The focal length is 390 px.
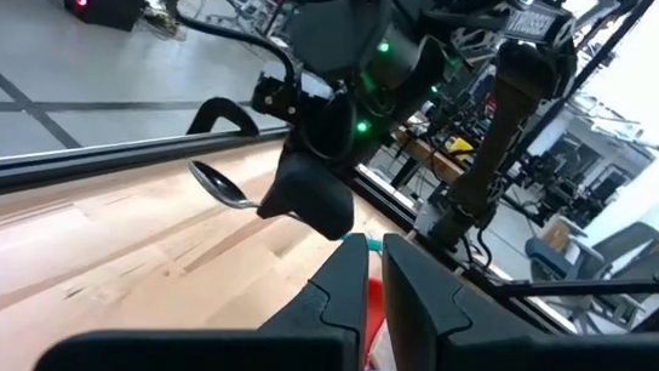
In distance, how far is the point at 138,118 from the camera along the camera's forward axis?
7.612 feet

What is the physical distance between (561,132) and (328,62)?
15.828 feet

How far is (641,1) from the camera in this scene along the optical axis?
55.78 inches

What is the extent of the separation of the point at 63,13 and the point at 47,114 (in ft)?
4.987

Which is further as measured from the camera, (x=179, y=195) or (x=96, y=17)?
(x=96, y=17)

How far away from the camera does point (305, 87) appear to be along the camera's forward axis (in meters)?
0.303

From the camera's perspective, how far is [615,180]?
160.61 inches

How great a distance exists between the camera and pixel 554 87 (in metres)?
0.457

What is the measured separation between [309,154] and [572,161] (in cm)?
475.9

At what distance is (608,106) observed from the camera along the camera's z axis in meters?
4.098

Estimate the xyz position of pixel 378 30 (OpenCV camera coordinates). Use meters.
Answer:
(0.029, -0.091, 0.229)

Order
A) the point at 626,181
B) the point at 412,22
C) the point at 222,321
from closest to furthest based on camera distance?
the point at 412,22, the point at 222,321, the point at 626,181

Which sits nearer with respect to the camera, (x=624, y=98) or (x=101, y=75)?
(x=101, y=75)

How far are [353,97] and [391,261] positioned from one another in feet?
0.736

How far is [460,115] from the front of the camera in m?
1.789

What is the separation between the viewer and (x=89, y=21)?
3.062 m

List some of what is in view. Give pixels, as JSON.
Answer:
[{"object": "spoon", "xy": [215, 183]}]

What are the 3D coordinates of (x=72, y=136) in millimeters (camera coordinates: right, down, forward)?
(-1194, -228, 1846)
